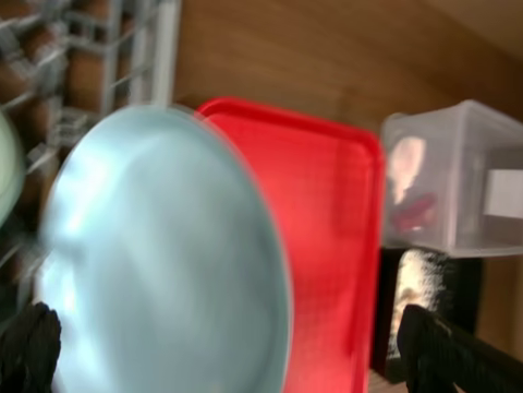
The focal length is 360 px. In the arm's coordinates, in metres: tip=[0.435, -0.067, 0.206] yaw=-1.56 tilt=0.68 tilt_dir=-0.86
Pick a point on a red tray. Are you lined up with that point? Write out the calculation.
Red tray: pixel (314, 158)
Spot straight below the gripper: (101, 241)
Offset right in the image ≈ 0.252 m
Offset up in the image ≈ 0.067 m
Image right, in the arm's axes = (cos(yaw), sin(yaw)) = (cos(-1.56), sin(-1.56)) = (0.011, -1.000)
Image up, in the arm's axes = (-sin(yaw), cos(yaw)) = (1.000, 0.011)
Move = offset right * image right + offset up * image up = 0.252 * (0.011, -1.000) + 0.067 * (1.000, 0.011) = (0.070, -0.251) m
New position = tip + move = (0.435, -0.067) + (0.070, -0.251) = (0.505, -0.318) m
Length of the move = sqrt(0.070^2 + (-0.251)^2) = 0.261 m
Lined up (within 0.02 m)? 0.261 >= 0.02, so no
